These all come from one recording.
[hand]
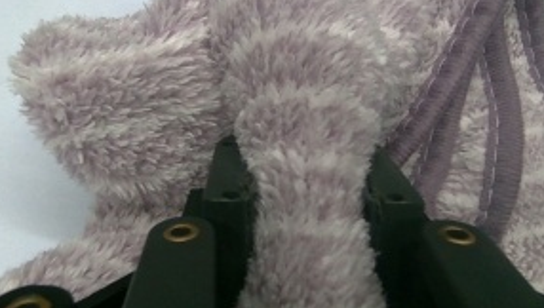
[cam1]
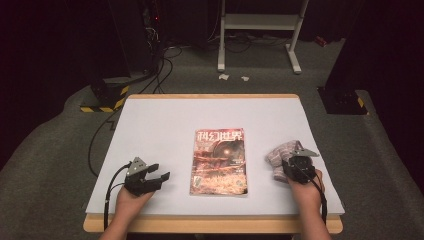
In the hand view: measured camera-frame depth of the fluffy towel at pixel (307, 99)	7.6 cm.
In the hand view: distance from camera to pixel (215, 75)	8.4 cm.
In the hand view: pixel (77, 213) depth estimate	11.0 cm.
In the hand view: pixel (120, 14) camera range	14.2 cm.
